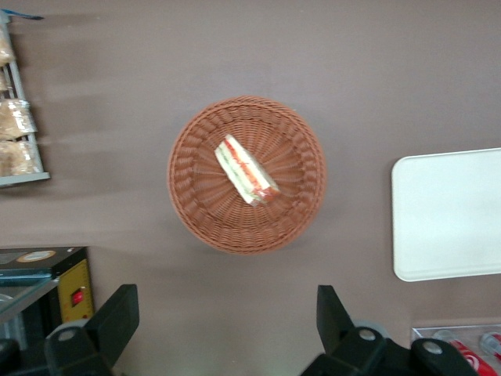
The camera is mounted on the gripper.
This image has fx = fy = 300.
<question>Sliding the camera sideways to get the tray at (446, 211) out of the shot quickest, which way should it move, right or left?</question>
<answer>left</answer>
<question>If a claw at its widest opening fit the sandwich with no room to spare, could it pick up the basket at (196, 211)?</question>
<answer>no</answer>
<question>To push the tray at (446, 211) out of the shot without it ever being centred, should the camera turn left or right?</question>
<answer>left</answer>
